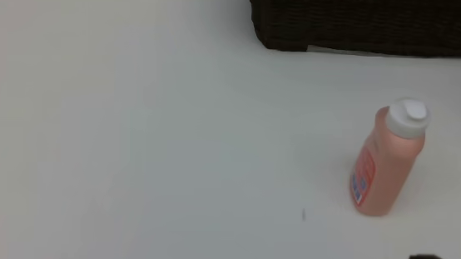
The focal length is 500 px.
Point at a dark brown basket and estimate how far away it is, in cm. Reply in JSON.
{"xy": [395, 2], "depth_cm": 45.6}
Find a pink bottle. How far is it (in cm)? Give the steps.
Pixel: (391, 148)
Edges: (364, 145), (412, 166)
Size in the image = √((412 − 364)² + (166 − 145)²) = 52 px
Physical size ≈ 3.8 cm
Distance from the camera = focal length × physical size ÷ size in the image = 500 × 3.8 ÷ 52 = 36.5 cm
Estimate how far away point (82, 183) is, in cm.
42.6
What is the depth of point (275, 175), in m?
0.436
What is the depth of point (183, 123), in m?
0.471
